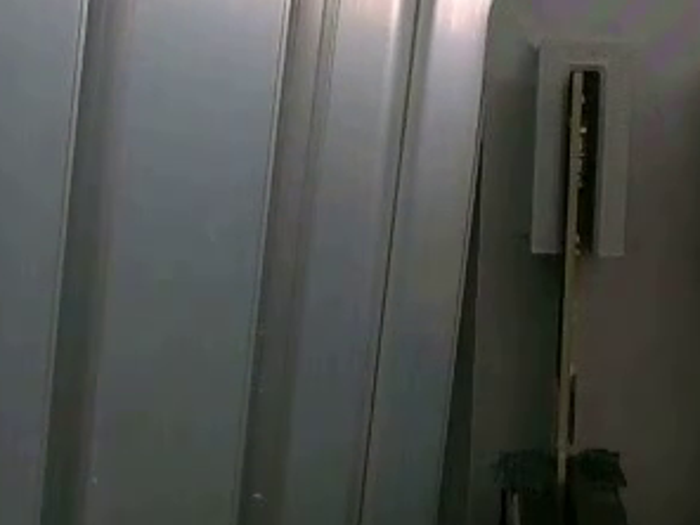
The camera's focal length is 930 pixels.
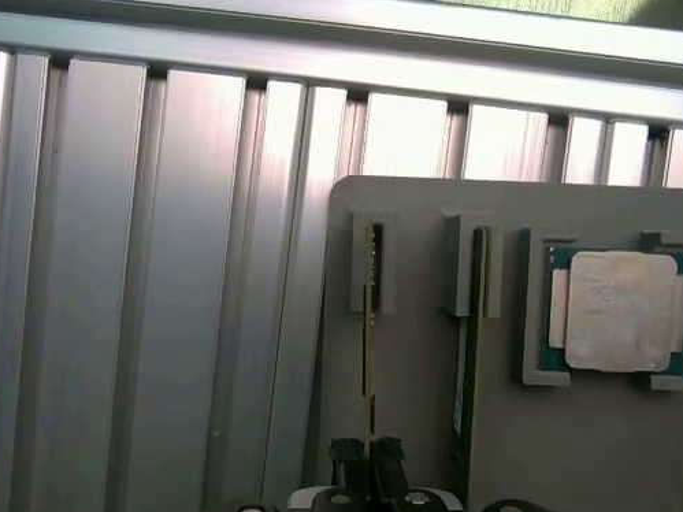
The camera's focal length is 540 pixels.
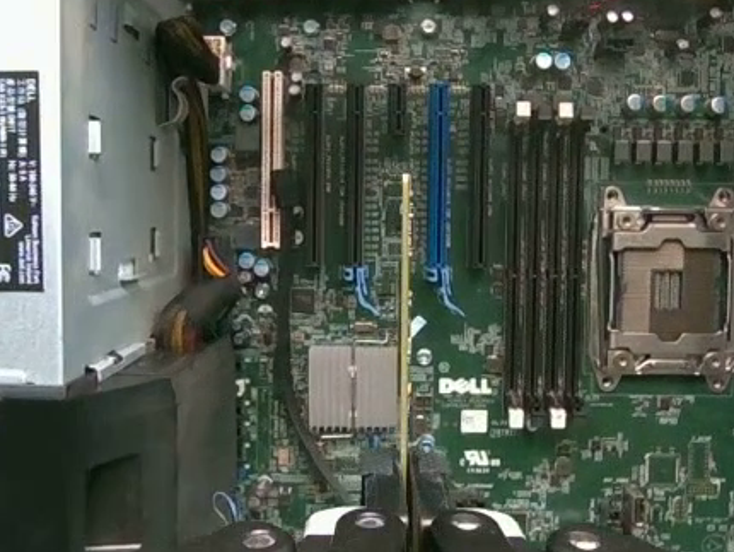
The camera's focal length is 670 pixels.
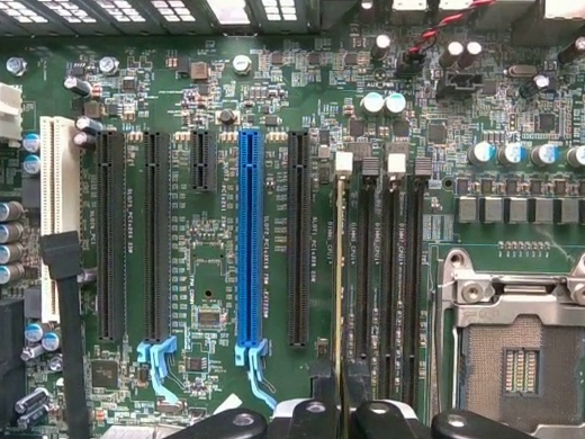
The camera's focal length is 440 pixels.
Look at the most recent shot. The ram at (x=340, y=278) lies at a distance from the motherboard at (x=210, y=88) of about 0.098 m.
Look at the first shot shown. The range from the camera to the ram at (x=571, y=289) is 0.156 m.
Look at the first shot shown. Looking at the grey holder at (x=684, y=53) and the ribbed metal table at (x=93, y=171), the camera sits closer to the grey holder.
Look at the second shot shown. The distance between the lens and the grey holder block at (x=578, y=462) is 0.208 m.
